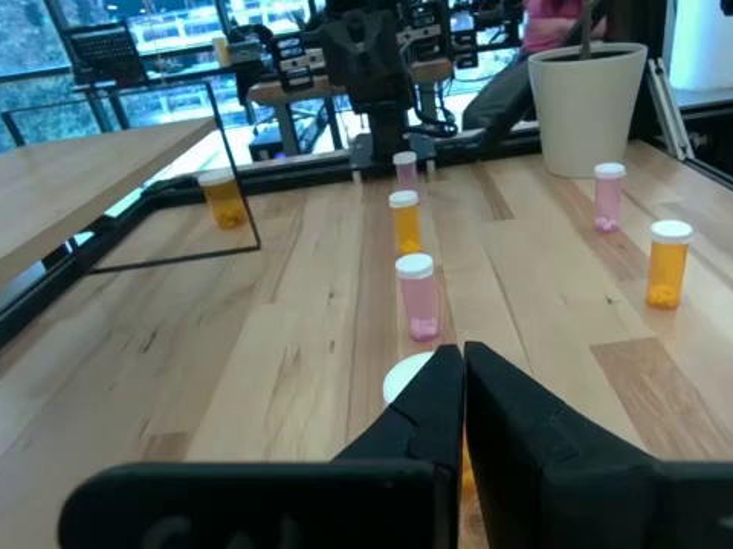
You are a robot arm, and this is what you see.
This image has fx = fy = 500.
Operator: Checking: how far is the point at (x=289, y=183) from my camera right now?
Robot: The point at (x=289, y=183) is at a depth of 29.5in.
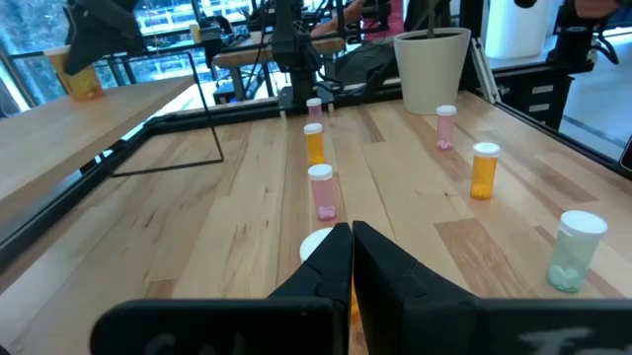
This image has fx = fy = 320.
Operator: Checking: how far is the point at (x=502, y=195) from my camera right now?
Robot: The point at (x=502, y=195) is at a depth of 14.4in.
